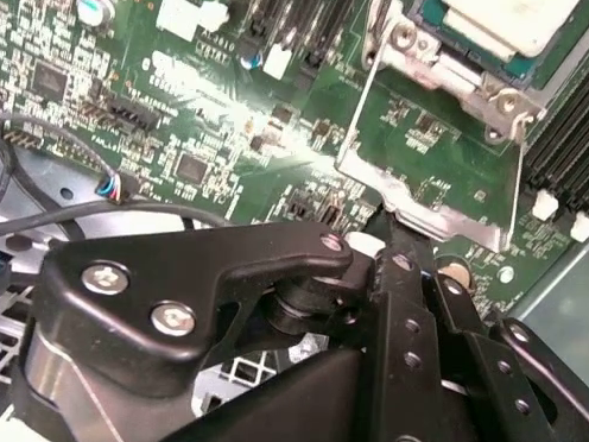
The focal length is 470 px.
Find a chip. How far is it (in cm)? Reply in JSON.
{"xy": [49, 82], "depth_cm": 17.5}
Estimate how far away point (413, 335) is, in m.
0.09
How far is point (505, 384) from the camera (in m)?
0.09
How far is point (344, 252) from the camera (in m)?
0.12
